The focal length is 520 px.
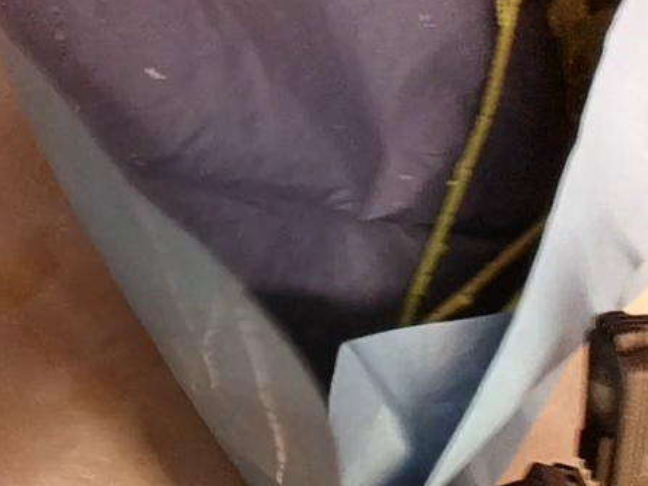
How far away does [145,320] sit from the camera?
4.70 inches

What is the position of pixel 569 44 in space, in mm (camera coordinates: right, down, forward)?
(139, -114, 256)

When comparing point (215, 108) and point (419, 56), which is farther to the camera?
point (419, 56)

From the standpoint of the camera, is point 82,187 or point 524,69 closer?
point 82,187

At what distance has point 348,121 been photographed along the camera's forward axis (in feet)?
0.53

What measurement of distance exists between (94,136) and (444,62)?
14.1 centimetres

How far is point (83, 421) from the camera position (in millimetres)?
111

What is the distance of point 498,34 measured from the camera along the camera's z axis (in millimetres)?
221

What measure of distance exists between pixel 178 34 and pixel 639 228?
0.23m

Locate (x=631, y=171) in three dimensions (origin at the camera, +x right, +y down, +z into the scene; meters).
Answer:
(0.146, -0.036, 0.215)

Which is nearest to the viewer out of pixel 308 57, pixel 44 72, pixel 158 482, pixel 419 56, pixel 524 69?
pixel 44 72

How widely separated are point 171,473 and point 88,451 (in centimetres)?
2.5

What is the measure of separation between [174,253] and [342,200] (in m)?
0.06

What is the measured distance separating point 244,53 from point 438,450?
0.14 m

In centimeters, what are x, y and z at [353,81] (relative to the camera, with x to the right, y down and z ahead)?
(1.0, -5.3, 16.4)

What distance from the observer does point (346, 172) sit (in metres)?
0.16

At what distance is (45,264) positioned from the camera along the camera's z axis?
10.6 cm

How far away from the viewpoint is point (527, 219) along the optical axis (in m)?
0.23

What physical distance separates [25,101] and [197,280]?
0.06 metres

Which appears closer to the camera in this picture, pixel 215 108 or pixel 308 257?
pixel 215 108

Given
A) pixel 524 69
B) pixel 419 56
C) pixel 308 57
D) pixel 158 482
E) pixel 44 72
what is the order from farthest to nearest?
1. pixel 524 69
2. pixel 419 56
3. pixel 308 57
4. pixel 158 482
5. pixel 44 72

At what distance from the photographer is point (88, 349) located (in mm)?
113

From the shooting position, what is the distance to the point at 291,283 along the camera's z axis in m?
0.15
